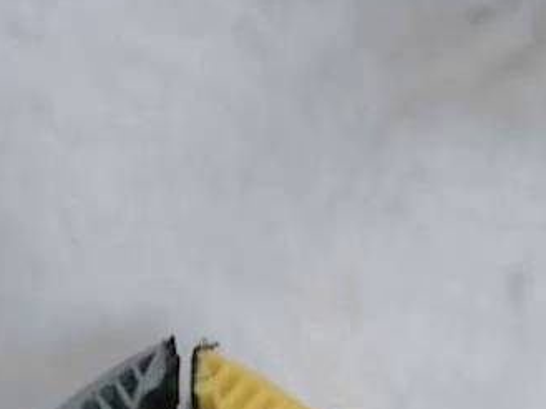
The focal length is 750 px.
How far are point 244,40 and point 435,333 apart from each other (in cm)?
7.7

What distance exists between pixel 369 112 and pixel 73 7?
7.6cm

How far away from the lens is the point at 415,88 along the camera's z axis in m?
0.163

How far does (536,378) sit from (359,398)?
0.035 meters

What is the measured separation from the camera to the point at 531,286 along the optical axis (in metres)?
0.152

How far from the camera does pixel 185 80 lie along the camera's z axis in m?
0.173

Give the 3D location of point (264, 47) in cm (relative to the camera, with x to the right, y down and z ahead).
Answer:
(-0.2, -3.5, 17.1)

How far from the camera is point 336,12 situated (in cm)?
16.9

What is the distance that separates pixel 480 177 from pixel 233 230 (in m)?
0.053

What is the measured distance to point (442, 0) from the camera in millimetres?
164

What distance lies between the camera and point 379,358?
0.155 m

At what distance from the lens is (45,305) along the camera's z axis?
171mm

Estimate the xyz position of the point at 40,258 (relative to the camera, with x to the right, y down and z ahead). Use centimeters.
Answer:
(-5.5, 1.3, 17.4)

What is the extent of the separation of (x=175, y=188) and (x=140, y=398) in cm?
6.5

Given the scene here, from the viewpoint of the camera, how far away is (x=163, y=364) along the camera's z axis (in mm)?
125

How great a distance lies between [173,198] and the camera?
6.67 inches

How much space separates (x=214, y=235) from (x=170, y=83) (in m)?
0.037

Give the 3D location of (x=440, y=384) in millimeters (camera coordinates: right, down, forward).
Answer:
(34, 37, 152)
